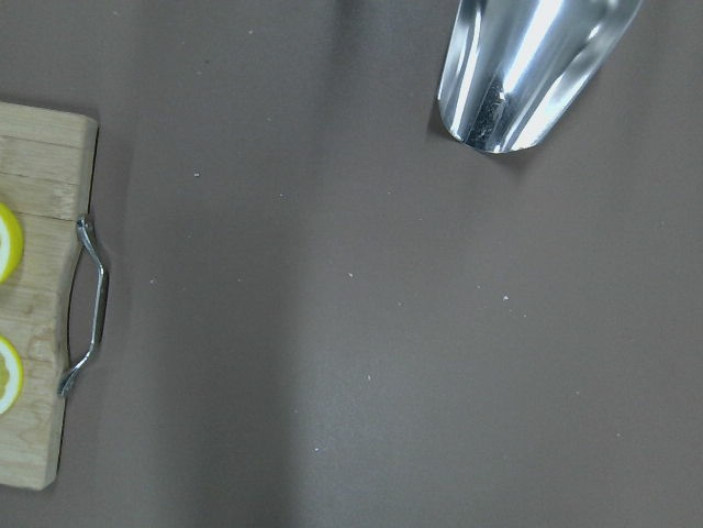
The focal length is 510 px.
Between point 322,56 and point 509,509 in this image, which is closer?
point 322,56

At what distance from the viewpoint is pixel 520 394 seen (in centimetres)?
34.2

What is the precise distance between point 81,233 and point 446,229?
9.17 inches

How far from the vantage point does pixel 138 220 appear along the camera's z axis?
0.33 metres

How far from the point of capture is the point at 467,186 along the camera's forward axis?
331 mm

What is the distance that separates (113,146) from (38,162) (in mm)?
44

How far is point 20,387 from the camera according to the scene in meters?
0.32

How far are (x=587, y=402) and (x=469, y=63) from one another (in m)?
0.23

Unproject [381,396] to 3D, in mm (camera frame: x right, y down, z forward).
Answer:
(19, 90, 341)

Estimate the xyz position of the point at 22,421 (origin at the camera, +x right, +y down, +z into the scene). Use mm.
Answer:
(-214, 103, 328)

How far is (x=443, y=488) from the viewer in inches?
13.63

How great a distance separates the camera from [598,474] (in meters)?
0.35

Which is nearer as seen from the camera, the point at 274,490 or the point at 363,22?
the point at 363,22

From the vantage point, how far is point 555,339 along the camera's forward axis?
1.111ft

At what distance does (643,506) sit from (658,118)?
0.26 metres

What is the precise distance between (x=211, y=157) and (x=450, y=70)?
0.16m

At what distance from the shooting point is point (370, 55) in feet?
1.07

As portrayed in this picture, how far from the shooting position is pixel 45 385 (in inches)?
12.85

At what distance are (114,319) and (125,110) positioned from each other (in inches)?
5.36

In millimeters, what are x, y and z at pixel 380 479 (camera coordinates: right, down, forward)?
(19, 147, 345)
